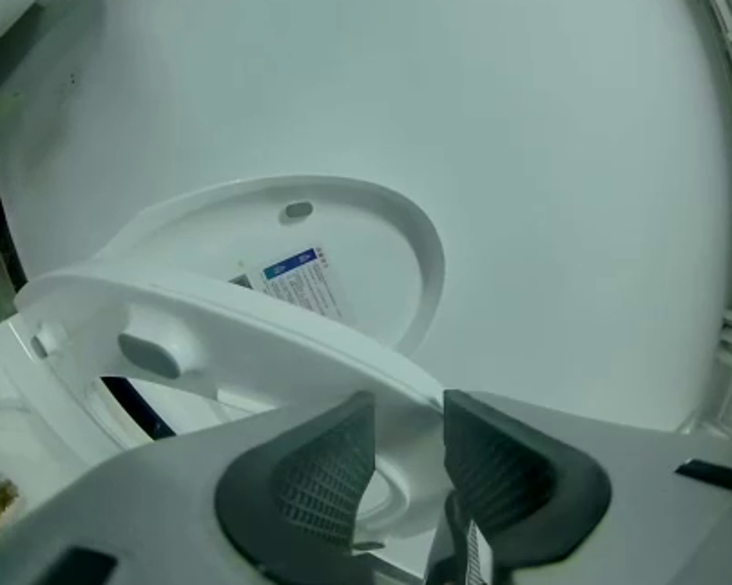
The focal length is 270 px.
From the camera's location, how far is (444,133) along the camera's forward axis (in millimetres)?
348

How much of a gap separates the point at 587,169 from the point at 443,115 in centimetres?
32.3

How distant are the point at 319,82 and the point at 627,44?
67.4 centimetres

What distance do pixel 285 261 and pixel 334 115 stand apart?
8.30 inches

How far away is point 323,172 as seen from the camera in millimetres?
341

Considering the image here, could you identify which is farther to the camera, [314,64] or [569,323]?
[569,323]

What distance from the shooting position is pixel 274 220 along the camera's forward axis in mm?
343

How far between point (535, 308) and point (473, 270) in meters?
0.181

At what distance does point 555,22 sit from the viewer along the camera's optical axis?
27.0 centimetres

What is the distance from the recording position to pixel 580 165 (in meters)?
0.384

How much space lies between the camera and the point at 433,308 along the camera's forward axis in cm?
44.8

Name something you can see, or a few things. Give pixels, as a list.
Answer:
- seat (227, 326)

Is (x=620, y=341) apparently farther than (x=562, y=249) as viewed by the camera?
Yes

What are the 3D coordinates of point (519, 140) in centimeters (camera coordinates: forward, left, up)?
(35.8, -24.7, 24.7)

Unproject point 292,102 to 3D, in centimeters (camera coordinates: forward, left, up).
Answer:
(31.3, 10.6, 25.0)

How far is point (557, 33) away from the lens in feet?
0.917

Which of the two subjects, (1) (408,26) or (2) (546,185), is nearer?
(1) (408,26)

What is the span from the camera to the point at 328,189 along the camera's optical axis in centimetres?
34.1
